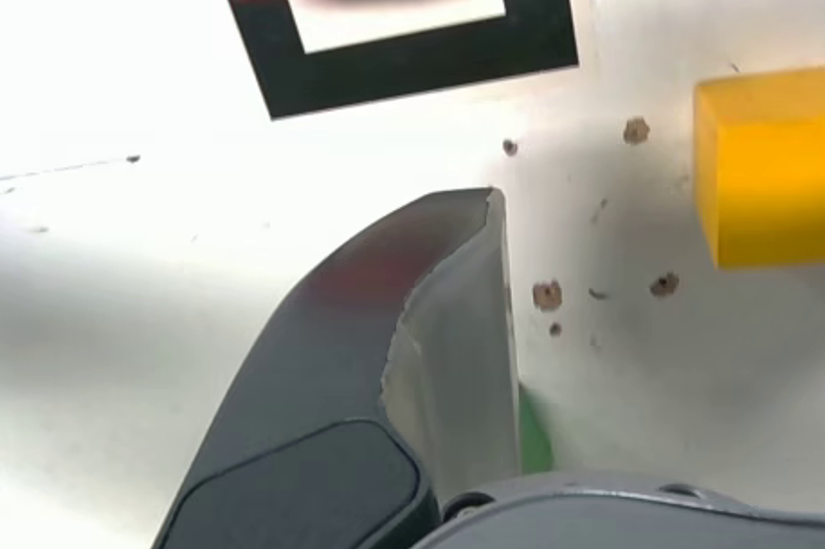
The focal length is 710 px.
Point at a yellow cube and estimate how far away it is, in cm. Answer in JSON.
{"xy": [791, 146], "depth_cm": 16.6}
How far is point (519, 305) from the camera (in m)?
0.248
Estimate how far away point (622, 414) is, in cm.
26.8
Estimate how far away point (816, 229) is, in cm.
17.6
